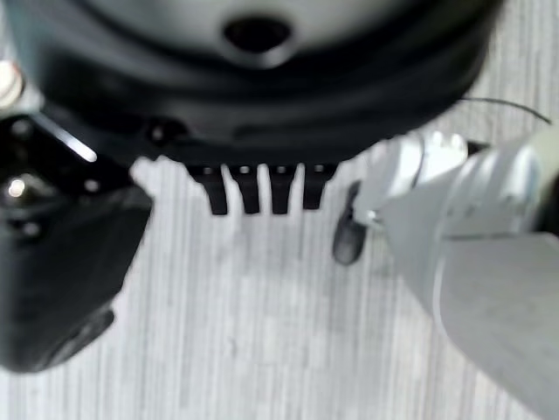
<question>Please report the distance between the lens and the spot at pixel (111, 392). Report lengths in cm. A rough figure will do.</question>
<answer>About 67 centimeters</answer>
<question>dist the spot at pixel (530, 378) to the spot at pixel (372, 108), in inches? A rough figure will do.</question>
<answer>About 5 inches</answer>
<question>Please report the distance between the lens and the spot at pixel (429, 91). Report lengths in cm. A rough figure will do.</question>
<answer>About 6 centimeters</answer>
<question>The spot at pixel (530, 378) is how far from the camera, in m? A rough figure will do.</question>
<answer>About 0.11 meters</answer>
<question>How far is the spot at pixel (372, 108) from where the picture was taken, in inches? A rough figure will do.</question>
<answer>About 2 inches</answer>
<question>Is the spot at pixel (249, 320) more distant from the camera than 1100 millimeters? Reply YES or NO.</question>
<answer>NO</answer>
